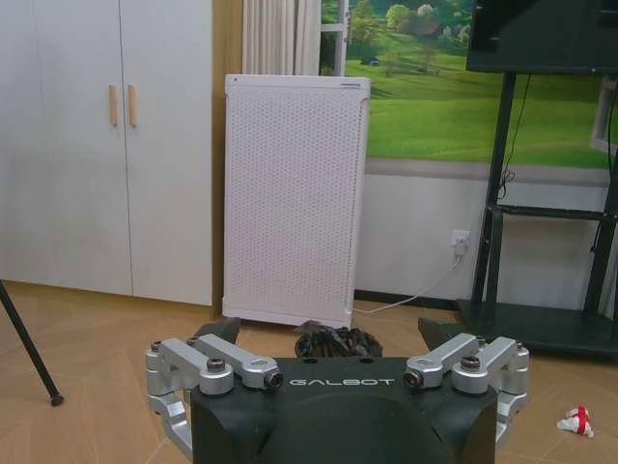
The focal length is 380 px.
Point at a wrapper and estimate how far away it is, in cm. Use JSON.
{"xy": [576, 420], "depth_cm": 113.2}
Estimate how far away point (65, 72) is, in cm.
160.3
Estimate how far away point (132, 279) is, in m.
1.753
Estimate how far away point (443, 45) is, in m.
1.759
